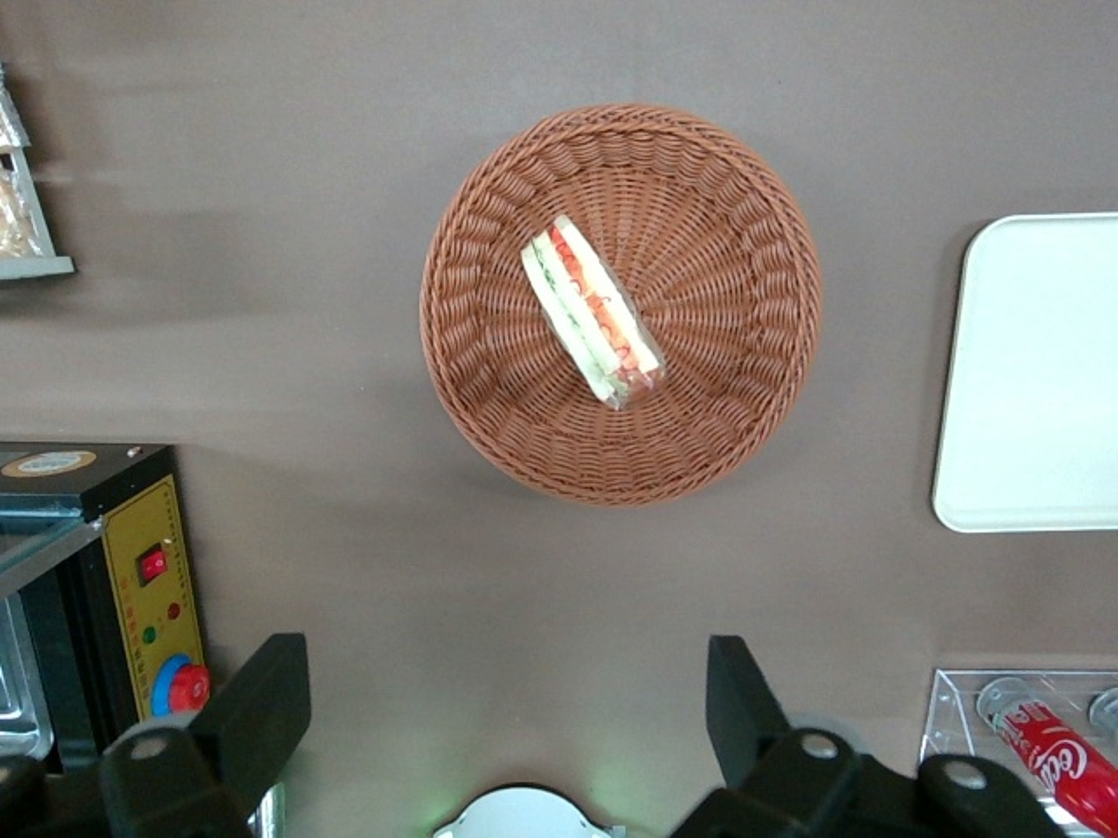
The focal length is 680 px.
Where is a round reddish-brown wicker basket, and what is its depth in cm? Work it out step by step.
Location: (743, 393)
Edge pixels: (620, 105), (620, 505)
Size in pixels = 505 - 105 = 400 px
True size ≈ 29.1 cm
Depth = focal length · true size / size in pixels = 680 · 29.1 / 400 = 49.5 cm
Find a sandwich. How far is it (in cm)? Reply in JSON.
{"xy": [593, 315], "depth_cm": 45.2}
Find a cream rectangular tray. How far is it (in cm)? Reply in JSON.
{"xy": [1040, 374], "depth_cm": 55.6}
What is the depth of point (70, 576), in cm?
47.3
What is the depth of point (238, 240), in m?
0.539
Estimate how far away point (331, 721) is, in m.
0.670
